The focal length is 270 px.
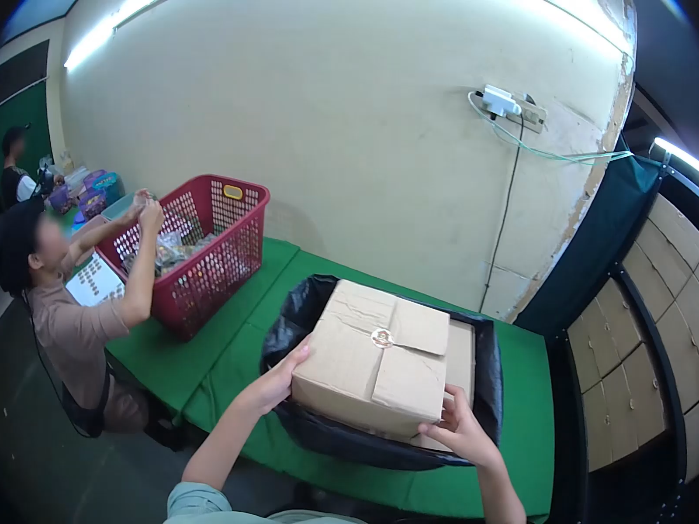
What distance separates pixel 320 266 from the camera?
1.10 meters

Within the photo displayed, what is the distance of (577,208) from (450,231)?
0.49 m

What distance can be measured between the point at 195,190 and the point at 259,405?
97.5 centimetres

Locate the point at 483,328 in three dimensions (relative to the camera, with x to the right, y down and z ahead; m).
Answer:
(0.310, 0.154, 0.552)

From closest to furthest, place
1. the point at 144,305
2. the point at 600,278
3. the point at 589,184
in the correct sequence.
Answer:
the point at 144,305 < the point at 589,184 < the point at 600,278

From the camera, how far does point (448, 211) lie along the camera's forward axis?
83.6cm

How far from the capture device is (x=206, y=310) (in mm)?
747

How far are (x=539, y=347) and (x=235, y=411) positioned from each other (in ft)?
3.87

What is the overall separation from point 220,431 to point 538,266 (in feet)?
3.45

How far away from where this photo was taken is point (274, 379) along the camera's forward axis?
0.30 meters

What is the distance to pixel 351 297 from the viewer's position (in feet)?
1.42

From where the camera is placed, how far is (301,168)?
3.069 feet

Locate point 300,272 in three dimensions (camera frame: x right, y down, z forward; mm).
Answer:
(-197, 40, 1056)

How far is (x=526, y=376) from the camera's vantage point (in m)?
0.83

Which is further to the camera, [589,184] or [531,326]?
[531,326]

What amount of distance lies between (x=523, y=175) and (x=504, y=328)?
0.68m

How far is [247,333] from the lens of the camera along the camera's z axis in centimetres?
79.3

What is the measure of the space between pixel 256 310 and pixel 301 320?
0.43m

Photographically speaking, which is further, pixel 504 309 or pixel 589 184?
pixel 504 309

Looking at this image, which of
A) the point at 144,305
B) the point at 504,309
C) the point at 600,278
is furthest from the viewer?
the point at 504,309

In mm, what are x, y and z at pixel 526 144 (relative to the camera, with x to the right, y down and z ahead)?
(506, -340, 589)

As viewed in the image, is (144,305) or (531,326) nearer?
(144,305)

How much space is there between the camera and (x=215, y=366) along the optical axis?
67.8 centimetres
